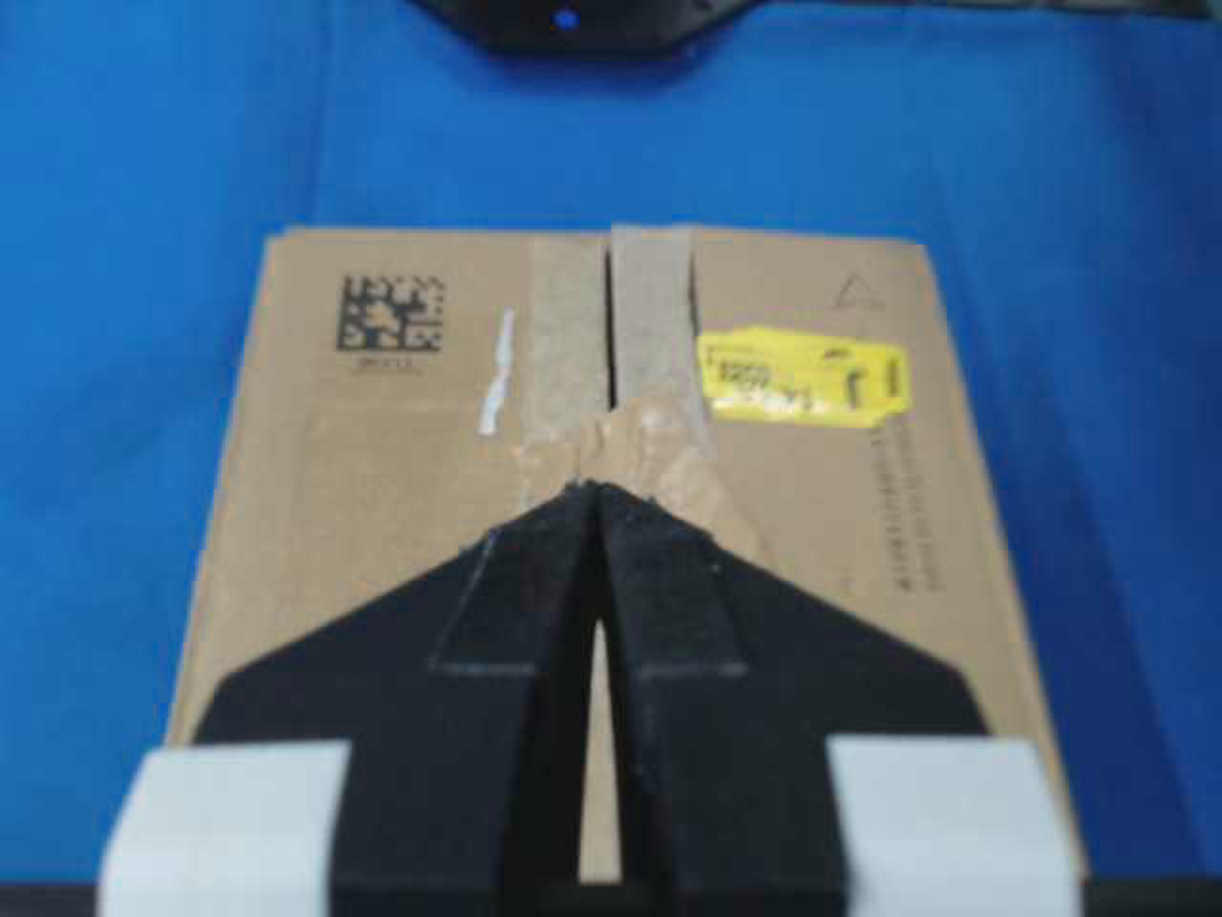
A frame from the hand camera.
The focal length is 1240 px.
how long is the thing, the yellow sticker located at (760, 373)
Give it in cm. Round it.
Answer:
6 centimeters
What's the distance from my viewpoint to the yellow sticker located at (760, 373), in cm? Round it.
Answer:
35 centimeters
